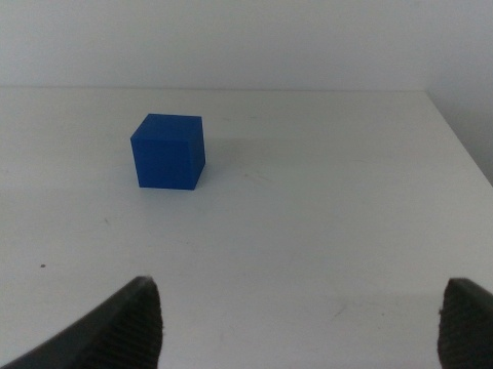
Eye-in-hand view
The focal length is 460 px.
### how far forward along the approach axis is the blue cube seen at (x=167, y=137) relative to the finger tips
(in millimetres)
Around 290 mm

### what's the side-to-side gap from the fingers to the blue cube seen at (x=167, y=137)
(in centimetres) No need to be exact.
10 cm to the left

